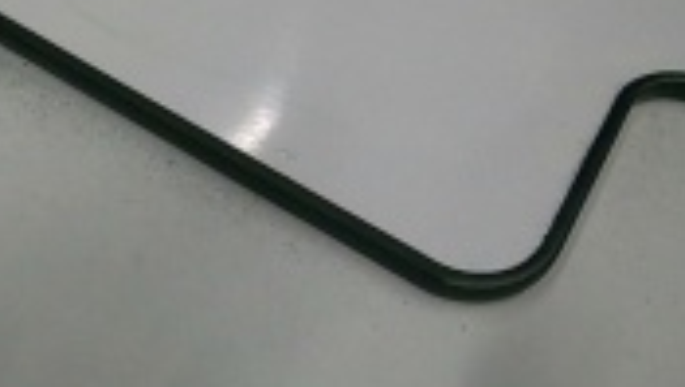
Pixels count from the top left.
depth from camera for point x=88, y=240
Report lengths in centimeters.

14.6 cm

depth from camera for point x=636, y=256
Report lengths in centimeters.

16.6 cm

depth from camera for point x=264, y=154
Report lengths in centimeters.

16.1 cm

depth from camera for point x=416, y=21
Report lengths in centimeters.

19.1 cm

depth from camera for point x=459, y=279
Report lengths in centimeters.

15.1 cm

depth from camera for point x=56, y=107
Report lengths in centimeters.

16.2 cm

